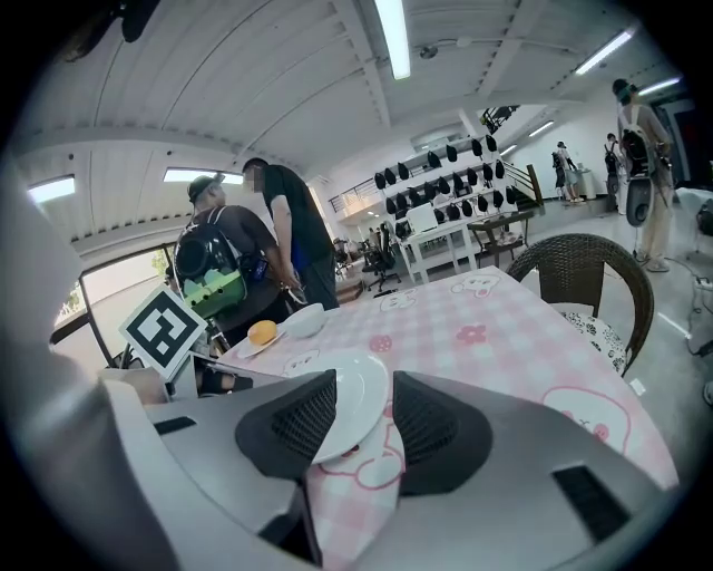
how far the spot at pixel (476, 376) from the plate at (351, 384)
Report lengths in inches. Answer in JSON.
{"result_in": 5.1}
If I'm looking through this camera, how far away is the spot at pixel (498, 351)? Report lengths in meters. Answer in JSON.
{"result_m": 0.131}
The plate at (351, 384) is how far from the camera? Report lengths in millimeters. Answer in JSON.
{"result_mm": 180}
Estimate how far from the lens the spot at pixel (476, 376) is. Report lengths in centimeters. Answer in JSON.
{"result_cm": 12.2}
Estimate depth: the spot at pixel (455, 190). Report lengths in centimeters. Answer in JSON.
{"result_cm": 219.8}
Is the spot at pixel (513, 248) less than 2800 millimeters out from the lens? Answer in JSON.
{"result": true}
